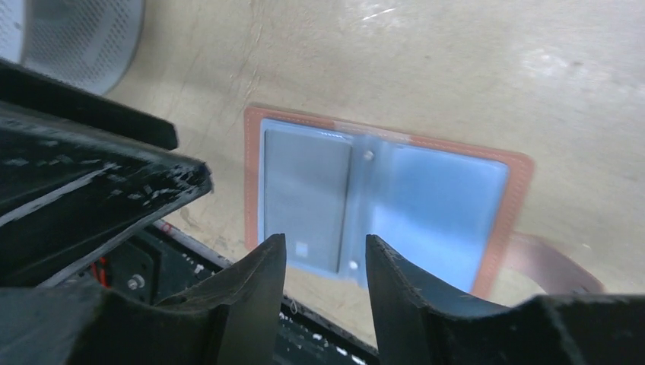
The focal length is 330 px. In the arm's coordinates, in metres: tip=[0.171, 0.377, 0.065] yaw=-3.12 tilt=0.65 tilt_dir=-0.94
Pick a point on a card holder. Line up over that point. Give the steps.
Card holder: pixel (347, 180)
Going straight down, the gripper lands at: (359, 209)
Gap right in the picture ≈ -0.008 m
Gap up in the picture ≈ 0.016 m
Picture right, in the arm's axes = (cos(yaw), sin(yaw)) = (cos(-3.12), sin(-3.12)) = (-1.000, -0.022)
Picture up, in the arm's axes = (-sin(yaw), cos(yaw)) = (0.022, -1.000)
Move = gap right × picture right + gap up × picture up = -0.008 × (-1.000, -0.022) + 0.016 × (0.022, -1.000) = (0.008, -0.016) m
Target = tip + move = (0.171, 0.377) + (0.008, -0.016) = (0.179, 0.361) m
Length of the move = √(0.008² + (-0.016)²) = 0.018 m
Already lined up (within 0.02 m)? 0.018 < 0.02, so yes
